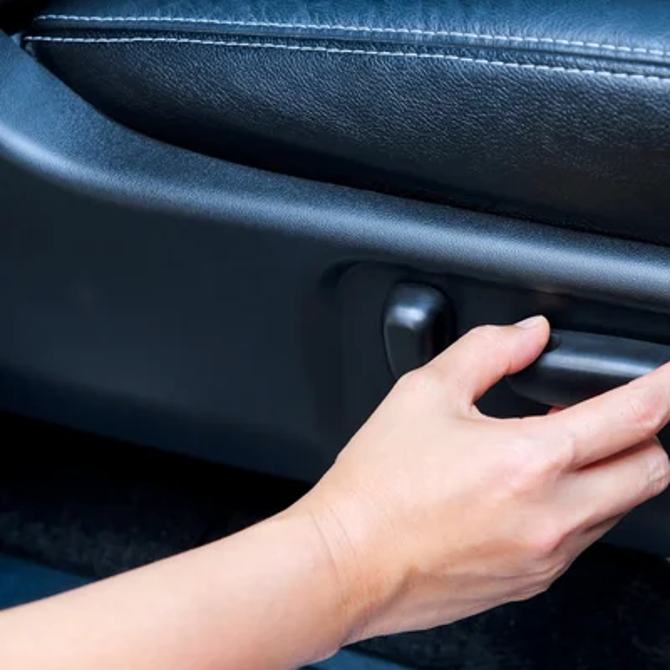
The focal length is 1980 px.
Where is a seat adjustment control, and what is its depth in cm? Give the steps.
Pixel: (414, 327)
Endpoints: (399, 377), (426, 287)
Span in the image = sqrt((426 - 399)^2 + (377 - 287)^2) = 94 px
Real span ≈ 3.7 cm
Depth = focal length * real span / span in the image = 1980 * 3.7 / 94 = 77.9 cm
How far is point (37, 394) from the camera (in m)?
0.90
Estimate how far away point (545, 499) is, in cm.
73.1
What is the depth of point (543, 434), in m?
0.73
